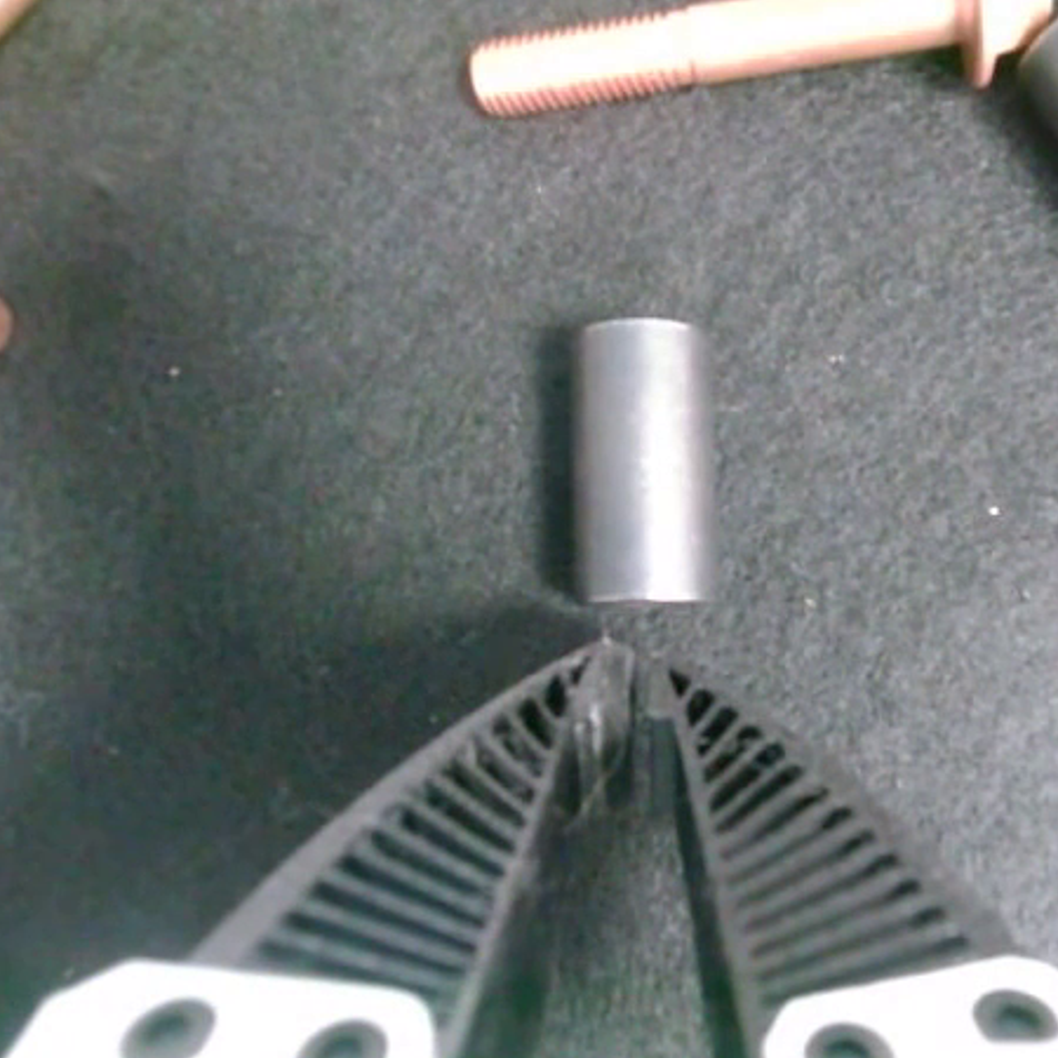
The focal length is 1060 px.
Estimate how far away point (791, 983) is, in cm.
8.1
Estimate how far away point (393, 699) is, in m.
0.146
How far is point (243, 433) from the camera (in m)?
0.152
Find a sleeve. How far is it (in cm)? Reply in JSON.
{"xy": [643, 459], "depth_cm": 13.3}
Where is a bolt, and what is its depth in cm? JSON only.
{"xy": [744, 41], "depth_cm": 14.5}
